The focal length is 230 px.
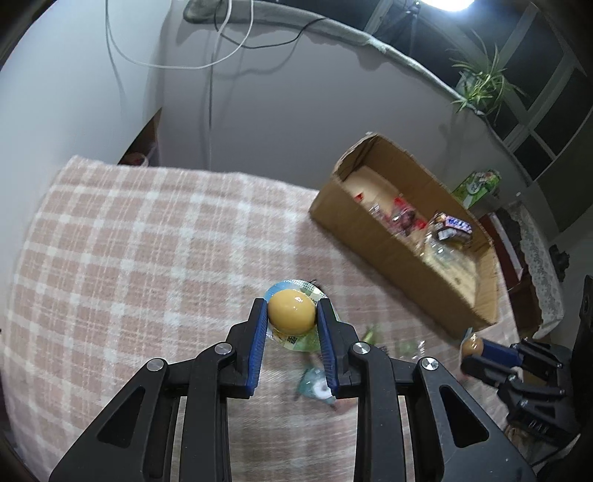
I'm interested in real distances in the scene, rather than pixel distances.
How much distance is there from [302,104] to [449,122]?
475 millimetres

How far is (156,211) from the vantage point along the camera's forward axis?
0.616ft

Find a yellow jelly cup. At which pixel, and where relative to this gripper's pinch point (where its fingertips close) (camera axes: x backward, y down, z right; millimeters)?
[291, 311], offset (26, -4, 0)

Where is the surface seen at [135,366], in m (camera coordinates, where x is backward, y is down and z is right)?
(-0.121, 0.088, -0.116)

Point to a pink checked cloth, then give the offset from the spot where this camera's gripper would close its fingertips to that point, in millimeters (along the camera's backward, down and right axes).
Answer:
[129,241], offset (-35, -40, -144)

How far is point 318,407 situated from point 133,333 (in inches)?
6.13

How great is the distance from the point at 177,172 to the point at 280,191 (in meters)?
0.117

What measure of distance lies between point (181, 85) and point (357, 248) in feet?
1.936

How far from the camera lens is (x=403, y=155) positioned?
283mm

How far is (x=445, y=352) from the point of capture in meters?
0.212

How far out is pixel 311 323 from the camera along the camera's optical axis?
10.7cm

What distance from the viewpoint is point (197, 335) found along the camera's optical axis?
0.499 ft

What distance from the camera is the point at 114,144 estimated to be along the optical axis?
1.011 feet

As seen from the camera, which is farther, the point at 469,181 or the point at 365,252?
the point at 469,181

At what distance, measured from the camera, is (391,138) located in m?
0.604

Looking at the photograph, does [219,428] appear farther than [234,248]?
No

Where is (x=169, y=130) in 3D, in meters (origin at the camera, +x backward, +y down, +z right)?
(-0.547, -0.348, -0.368)

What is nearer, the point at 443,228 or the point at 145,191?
the point at 145,191

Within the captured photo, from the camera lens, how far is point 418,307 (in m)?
0.232
